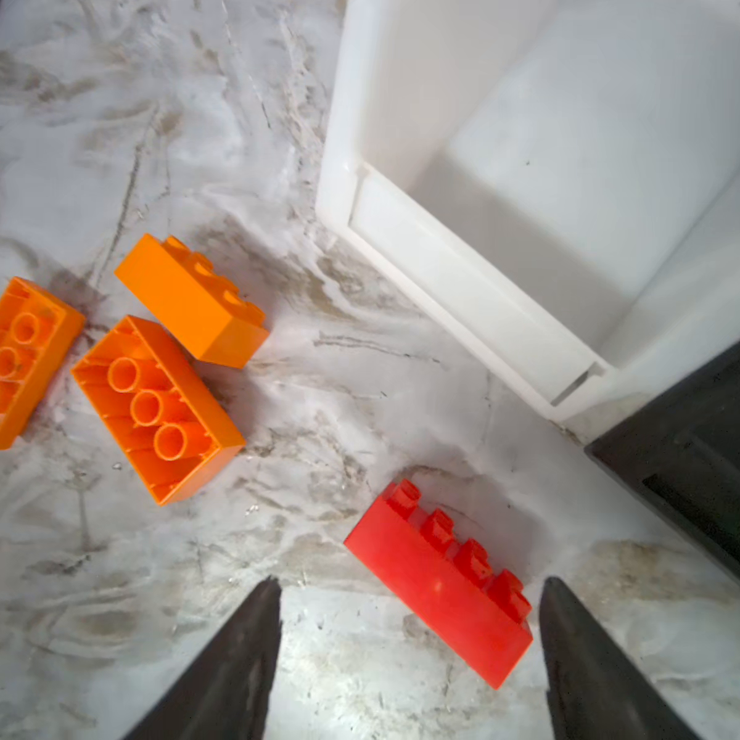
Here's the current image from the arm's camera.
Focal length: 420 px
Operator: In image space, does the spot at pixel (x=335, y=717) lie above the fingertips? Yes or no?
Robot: No.
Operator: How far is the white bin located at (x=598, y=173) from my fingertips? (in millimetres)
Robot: 163 mm away.
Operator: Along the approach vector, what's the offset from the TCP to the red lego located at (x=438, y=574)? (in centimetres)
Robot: Roughly 3.1 cm.
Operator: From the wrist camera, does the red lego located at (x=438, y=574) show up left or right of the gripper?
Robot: I'd say right.
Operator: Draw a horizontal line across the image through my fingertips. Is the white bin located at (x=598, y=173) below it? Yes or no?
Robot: No.
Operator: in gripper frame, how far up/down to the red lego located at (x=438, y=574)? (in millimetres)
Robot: It's 30 mm down.
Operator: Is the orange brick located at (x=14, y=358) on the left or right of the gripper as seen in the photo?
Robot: Should be left.
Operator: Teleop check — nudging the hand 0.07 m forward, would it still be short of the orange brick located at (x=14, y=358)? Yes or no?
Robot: Yes
